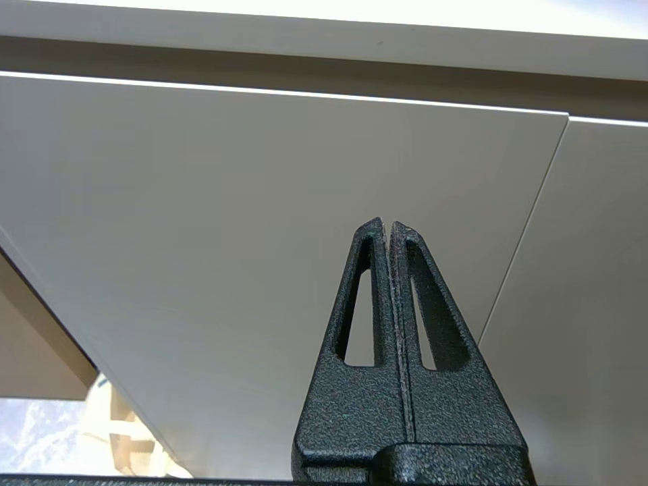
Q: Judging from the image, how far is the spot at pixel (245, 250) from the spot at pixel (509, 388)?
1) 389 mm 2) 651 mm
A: 1) 389 mm
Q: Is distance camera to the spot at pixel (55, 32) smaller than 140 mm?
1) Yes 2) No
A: 2) No
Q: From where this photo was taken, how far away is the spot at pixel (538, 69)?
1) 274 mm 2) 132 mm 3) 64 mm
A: 1) 274 mm
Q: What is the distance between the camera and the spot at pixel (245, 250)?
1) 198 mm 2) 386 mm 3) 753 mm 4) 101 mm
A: 2) 386 mm
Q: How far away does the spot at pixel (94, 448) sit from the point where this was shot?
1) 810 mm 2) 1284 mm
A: 1) 810 mm
